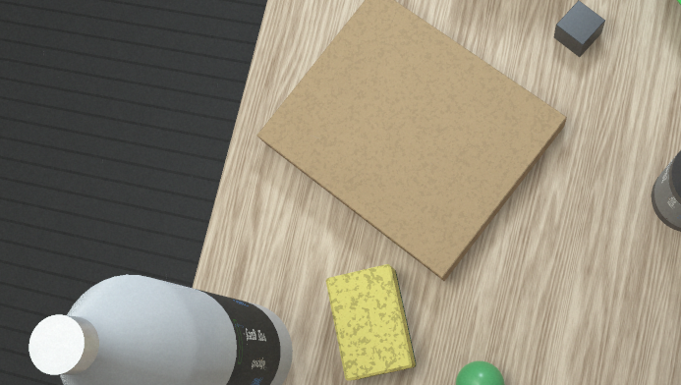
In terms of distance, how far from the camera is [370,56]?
2.359 ft

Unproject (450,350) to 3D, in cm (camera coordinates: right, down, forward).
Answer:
(9.3, 13.3, 68.3)

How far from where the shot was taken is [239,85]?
4.831 feet

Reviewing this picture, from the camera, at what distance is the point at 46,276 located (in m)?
1.467

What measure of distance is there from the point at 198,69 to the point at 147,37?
4.72 inches

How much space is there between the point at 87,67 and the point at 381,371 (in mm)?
1085

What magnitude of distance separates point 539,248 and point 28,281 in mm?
1073

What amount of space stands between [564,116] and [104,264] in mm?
999

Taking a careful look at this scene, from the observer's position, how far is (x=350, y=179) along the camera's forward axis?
0.699 metres

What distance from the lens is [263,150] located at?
0.751 meters

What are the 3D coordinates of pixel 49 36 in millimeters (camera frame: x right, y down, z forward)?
(-548, -293, 1567)

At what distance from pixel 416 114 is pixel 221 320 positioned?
0.261m

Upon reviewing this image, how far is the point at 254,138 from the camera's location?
755 millimetres

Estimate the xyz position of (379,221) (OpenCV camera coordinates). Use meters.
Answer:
(0.033, 0.024, 0.687)

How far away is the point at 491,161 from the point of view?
0.679m

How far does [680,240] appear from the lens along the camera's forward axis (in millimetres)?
666

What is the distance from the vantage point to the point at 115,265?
1446mm

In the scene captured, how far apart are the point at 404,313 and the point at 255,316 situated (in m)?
0.131
